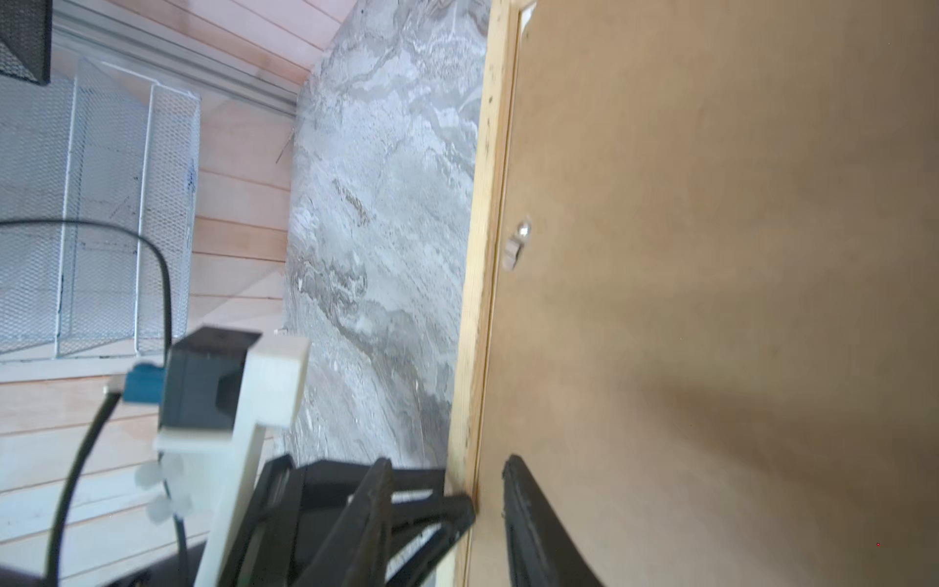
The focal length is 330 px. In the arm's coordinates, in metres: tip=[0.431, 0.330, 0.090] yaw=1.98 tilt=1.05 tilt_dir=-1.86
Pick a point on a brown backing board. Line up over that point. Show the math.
Brown backing board: pixel (712, 406)
Where the gripper would land: (571, 432)
Offset right in the picture ≈ 0.048 m
Offset up in the picture ≈ 0.017 m
Picture right, in the arm's axes = (cos(yaw), sin(yaw)) = (cos(1.98), sin(1.98)) = (-0.398, 0.917)
Picture up, in the arm's axes = (-sin(yaw), cos(yaw)) = (-0.917, -0.398)
Move = offset right × picture right + offset up × picture up = 0.048 × (-0.398, 0.917) + 0.017 × (-0.917, -0.398) = (-0.035, 0.037) m
Target = tip + move = (0.431, 0.330) + (-0.035, 0.037) = (0.396, 0.367) m
Distance to move = √((-0.035)² + 0.037²) = 0.051 m
Lined up to begin with (within 0.02 m)? 0.051 ≥ 0.02, so no
